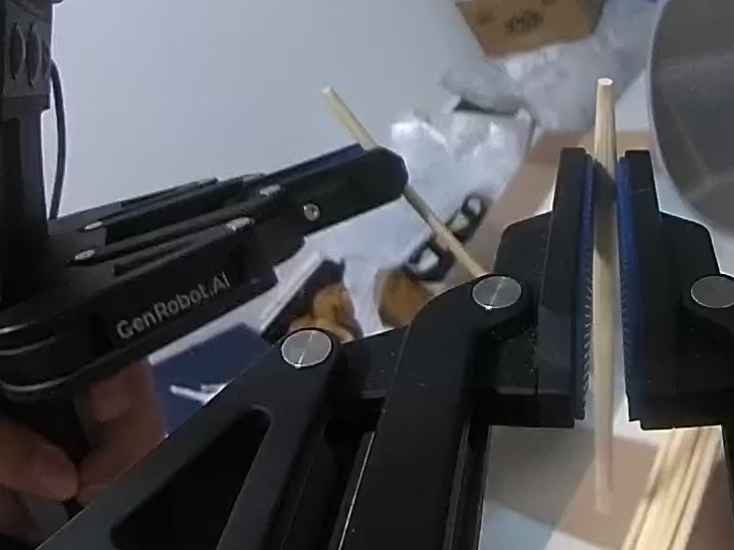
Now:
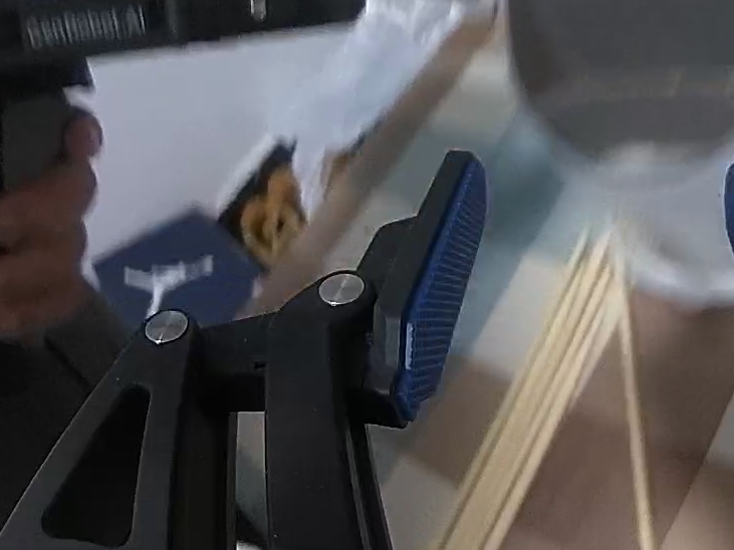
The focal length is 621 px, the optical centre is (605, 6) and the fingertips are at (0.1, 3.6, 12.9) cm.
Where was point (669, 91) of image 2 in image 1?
out of view
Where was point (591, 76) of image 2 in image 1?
[728, 170]
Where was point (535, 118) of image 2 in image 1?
[683, 210]
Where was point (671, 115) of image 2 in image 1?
out of view
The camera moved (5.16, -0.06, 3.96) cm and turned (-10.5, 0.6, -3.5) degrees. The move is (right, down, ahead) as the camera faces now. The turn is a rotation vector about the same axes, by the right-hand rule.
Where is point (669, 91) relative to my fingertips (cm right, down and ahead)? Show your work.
Same point in image 1: out of view, so can't triangulate
Depth ≈ 20.1 cm
Right of the camera = (x - centre x) · depth / focal length = (669 - 605) · 20.1 / 621 = 2.1 cm
Down from the camera = (y - centre y) · depth / focal length = (91 - 6) · 20.1 / 621 = 2.8 cm
From the fingertips = (right, down, depth) - fingertips = (2.1, 2.8, 20.1) - (0.1, 3.6, 12.9) = (2.0, -0.8, 7.2) cm
If I closed now, would that point be between the fingertips? no
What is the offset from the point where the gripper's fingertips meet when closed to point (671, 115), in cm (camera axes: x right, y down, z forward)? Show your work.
Same point in image 1: out of view, so can't triangulate
Depth ≈ 20.2 cm
Right of the camera = (x - centre x) · depth / focal length = (671 - 605) · 20.2 / 621 = 2.1 cm
Down from the camera = (y - centre y) · depth / focal length = (115 - 6) · 20.2 / 621 = 3.5 cm
From the fingertips = (right, down, depth) - fingertips = (2.1, 3.5, 20.2) - (0.1, 3.6, 12.9) = (2.0, -0.1, 7.3) cm
If I closed now, would that point be between the fingertips? no
